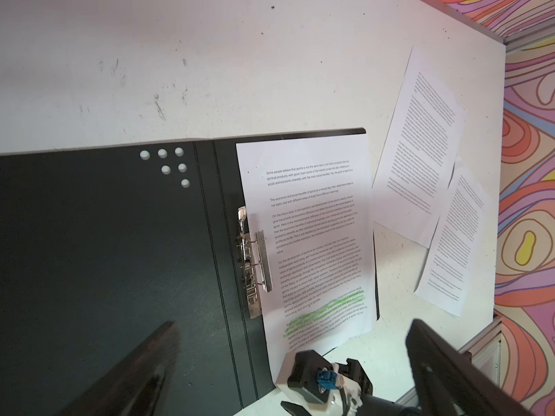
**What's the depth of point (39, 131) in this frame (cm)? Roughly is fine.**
around 19 cm

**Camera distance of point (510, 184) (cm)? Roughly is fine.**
around 63 cm

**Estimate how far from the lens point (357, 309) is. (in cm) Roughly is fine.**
around 37 cm

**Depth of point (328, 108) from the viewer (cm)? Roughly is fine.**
around 32 cm

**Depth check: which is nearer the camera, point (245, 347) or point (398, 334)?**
point (245, 347)

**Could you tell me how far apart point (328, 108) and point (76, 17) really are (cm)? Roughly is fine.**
around 27 cm

